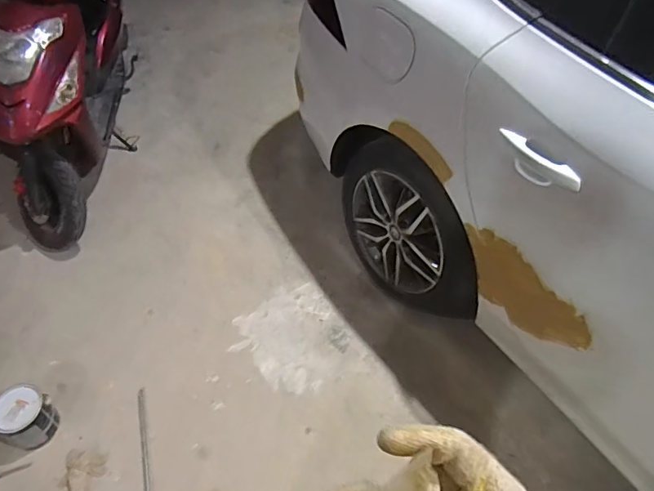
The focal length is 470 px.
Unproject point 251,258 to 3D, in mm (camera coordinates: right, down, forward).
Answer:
(-315, 54, 1896)

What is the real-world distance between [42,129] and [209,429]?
3.988 feet

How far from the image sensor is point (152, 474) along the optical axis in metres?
1.35

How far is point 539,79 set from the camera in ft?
3.90

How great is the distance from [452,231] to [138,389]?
3.657 ft

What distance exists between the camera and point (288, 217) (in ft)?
6.92

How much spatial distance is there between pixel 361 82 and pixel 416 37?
0.26 m

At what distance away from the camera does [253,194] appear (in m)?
2.14

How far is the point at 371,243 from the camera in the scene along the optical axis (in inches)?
69.86

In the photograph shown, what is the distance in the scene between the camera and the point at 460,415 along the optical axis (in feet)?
5.29

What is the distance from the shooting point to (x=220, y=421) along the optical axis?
1474 mm

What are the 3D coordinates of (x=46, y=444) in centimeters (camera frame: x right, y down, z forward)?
(-86.5, 61.7, 134.3)

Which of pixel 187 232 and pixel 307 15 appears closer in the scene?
pixel 307 15

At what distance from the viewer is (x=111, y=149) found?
2.19 metres

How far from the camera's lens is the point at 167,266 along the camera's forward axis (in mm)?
1825

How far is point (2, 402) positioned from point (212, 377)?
632 mm

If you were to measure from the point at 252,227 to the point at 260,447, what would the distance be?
2.986 feet

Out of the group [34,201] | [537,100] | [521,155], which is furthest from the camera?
[34,201]

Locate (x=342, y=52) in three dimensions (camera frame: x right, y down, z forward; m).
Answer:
(0.045, -0.623, 1.543)

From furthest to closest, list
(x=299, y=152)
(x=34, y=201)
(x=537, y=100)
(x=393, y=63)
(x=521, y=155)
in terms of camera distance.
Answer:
(x=299, y=152) > (x=34, y=201) > (x=393, y=63) > (x=537, y=100) > (x=521, y=155)

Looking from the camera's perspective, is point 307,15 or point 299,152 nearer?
point 307,15

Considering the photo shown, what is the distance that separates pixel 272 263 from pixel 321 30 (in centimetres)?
88.0

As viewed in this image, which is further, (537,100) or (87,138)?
(87,138)
